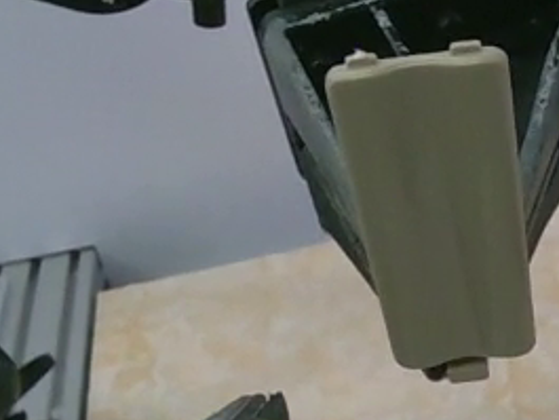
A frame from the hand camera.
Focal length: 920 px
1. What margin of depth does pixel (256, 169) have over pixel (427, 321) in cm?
62 centimetres
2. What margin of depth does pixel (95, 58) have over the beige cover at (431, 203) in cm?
57 centimetres
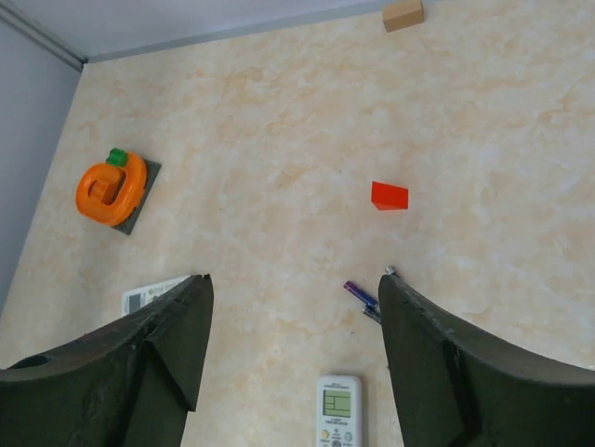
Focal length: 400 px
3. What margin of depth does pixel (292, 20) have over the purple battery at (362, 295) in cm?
18 centimetres
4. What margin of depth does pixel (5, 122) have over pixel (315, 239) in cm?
29 centimetres
